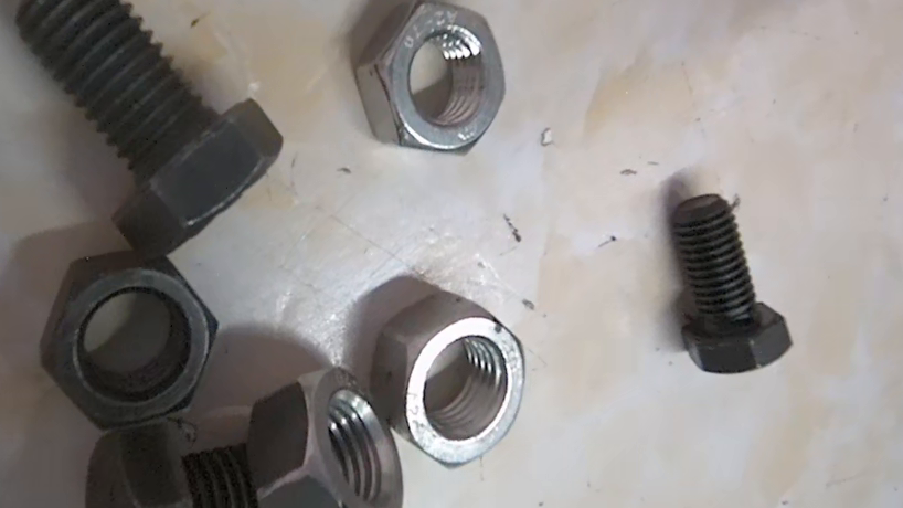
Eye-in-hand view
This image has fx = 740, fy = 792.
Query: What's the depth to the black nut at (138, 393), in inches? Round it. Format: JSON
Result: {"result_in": 4}
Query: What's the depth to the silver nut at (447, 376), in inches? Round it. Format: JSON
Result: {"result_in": 5}
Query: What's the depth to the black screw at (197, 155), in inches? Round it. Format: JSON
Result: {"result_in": 3}
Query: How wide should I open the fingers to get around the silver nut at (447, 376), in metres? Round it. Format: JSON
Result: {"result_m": 0.03}
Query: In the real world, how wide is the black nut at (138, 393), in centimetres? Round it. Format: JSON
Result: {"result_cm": 2}
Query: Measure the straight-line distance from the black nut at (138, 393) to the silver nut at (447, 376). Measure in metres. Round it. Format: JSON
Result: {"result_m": 0.05}
